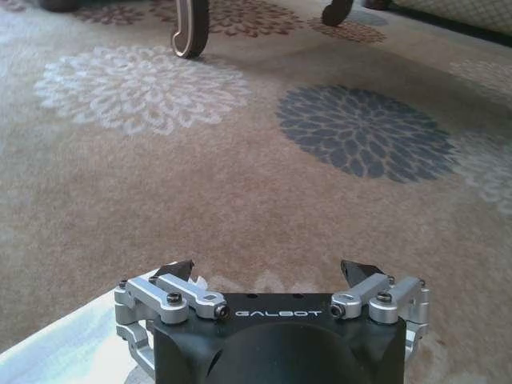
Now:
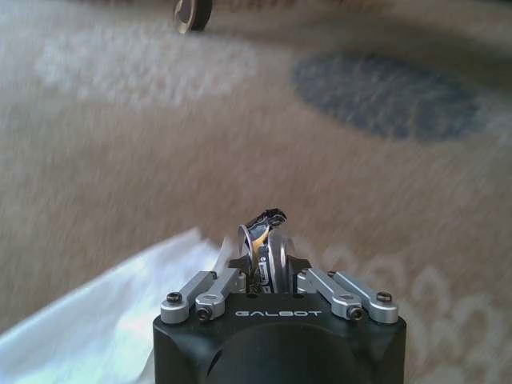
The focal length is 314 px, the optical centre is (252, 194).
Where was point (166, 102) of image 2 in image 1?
[158, 131]
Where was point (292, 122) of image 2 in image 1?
[275, 156]
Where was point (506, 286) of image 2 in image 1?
[454, 325]
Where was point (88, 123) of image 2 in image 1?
[82, 149]
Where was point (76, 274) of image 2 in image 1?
[62, 300]
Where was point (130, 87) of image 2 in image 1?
[124, 114]
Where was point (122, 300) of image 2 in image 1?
[103, 328]
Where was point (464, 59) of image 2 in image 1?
[442, 98]
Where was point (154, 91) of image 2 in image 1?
[147, 119]
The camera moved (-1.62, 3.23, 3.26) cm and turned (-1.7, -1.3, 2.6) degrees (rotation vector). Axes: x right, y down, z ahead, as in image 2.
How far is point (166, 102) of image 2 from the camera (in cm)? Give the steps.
Same point in image 1: (158, 131)
Lens distortion: small
With the camera's turn undone = (158, 131) rotated by (1.7, 1.3, -2.6) degrees = (162, 126)
Parallax in y = 126 − 102 = 24 px
Pixels from centre = 126 − 194 = -68 px
Depth = (focal length × move down − pixels from centre × move ahead) / parallax = (314 × 3.23 − (-68) × 3.26) / 24 = (1014.22 − (-221.68)) / 24 = 1235.9 / 24 = 51.5 cm
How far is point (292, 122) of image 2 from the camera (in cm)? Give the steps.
Same point in image 1: (275, 156)
Lens distortion: small
With the camera's turn undone = (275, 156) rotated by (1.7, 1.3, -2.6) degrees = (280, 145)
Parallax in y = 145 − 122 = 23 px
Pixels from centre = 145 − 194 = -49 px
Depth = (focal length × move down − pixels from centre × move ahead) / parallax = (314 × 3.23 − (-49) × 3.26) / 23 = (1014.22 − (-159.74)) / 23 = 1173.96 / 23 = 51.0 cm
